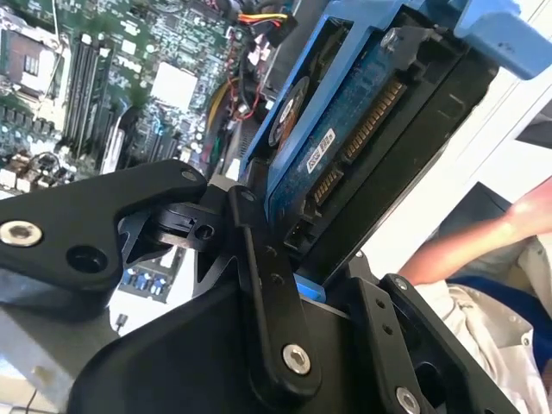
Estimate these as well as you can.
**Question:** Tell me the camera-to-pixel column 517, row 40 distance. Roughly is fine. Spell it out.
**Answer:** Seven centimetres.

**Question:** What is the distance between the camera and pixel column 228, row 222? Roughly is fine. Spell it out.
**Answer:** Ten centimetres.

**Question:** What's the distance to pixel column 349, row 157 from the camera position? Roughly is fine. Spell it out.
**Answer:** Ten centimetres.

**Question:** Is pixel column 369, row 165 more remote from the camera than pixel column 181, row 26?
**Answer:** No.

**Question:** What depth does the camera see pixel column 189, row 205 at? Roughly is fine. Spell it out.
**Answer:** Ten centimetres.

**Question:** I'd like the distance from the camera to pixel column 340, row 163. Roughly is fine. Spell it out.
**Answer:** Ten centimetres.

